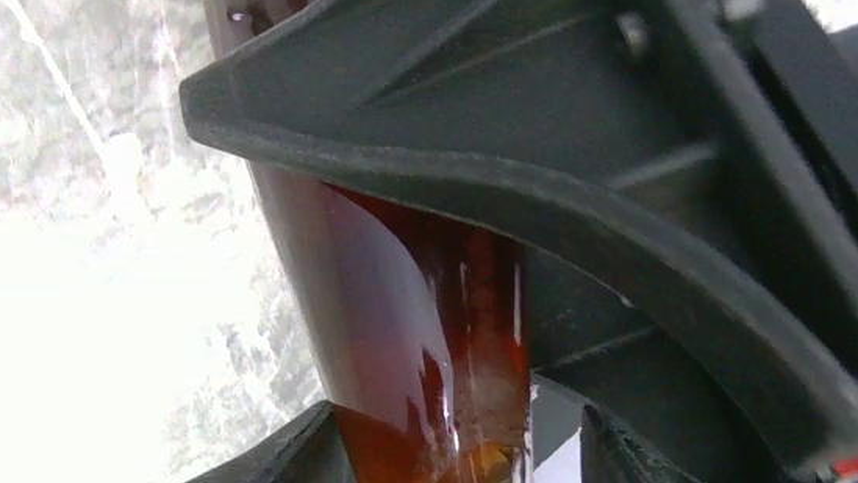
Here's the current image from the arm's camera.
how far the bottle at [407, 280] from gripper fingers Around 4 centimeters.
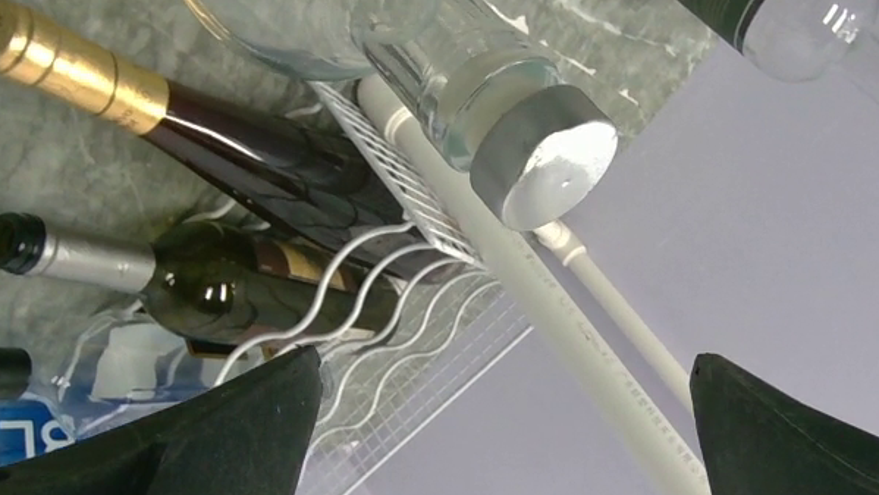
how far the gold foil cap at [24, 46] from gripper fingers Around 23 centimeters.
